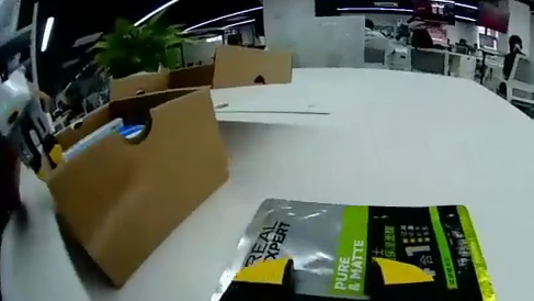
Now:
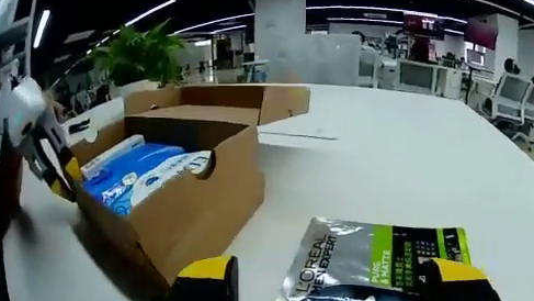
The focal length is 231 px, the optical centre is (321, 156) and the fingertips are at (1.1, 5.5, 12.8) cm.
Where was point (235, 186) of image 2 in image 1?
[181, 156]
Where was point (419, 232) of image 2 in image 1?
[405, 213]
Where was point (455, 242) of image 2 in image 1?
[456, 223]
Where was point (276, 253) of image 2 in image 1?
[223, 240]
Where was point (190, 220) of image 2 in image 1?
[119, 191]
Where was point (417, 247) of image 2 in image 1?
[402, 234]
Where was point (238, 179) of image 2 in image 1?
[185, 149]
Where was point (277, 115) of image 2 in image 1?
[242, 81]
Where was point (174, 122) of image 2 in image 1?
[146, 100]
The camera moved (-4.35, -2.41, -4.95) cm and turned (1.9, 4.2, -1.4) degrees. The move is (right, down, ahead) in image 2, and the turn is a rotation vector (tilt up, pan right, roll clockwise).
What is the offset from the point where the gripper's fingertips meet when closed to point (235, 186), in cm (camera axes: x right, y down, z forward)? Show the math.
Same point in image 1: (181, 156)
Lens distortion: too large to triangulate
Estimated depth ≈ 19.9 cm
Right of the camera ≈ -7.9 cm
Down from the camera ≈ 2.7 cm
Offset = (right, down, depth) - fingertips = (-7.9, 2.7, 19.9) - (1.1, 5.5, 12.8) = (-9.0, -2.8, 7.1) cm
Between the fingers? no
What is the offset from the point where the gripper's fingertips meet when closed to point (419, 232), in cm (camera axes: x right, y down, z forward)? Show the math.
Same point in image 1: (405, 213)
Lens distortion: too large to triangulate
Estimated depth ≈ 20.8 cm
Right of the camera ≈ 9.8 cm
Down from the camera ≈ 7.5 cm
Offset = (right, down, depth) - fingertips = (9.8, 7.5, 20.8) - (1.1, 5.5, 12.8) = (8.7, 2.0, 8.0) cm
Between the fingers? no
